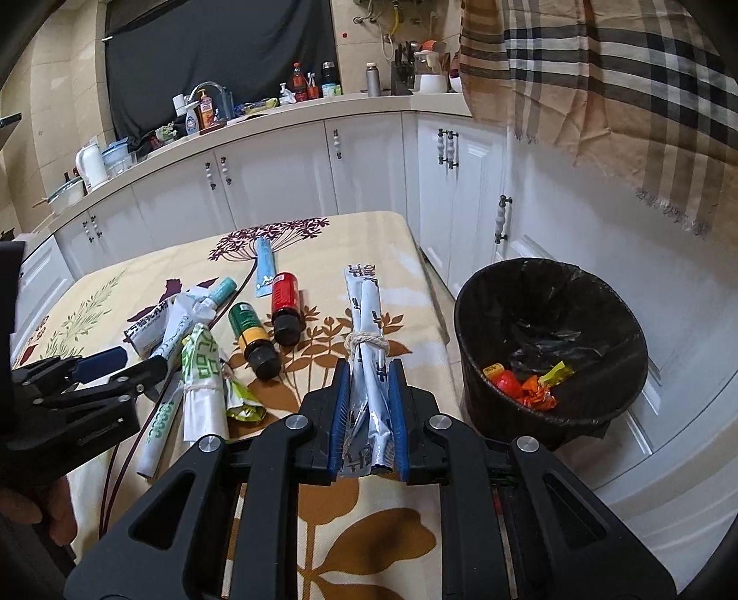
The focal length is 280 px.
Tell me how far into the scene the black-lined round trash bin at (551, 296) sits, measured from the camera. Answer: roughly 390mm
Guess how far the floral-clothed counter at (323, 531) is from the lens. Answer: roughly 104mm
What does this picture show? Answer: A black gripper holds a tied bundle of packets over a table with a floral cloth in a kitchen, with a black-lined bin to the right.
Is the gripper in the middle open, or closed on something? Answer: Closed on a tied bundle
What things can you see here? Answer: There are grippers, packets, tubes, two small bottles, a table with a patterned cloth, a bin, white cupboards and a checked cloth.
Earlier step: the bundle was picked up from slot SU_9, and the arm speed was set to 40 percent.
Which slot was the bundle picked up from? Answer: SU_9
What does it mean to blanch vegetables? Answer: Boil briefly, then cool quickly
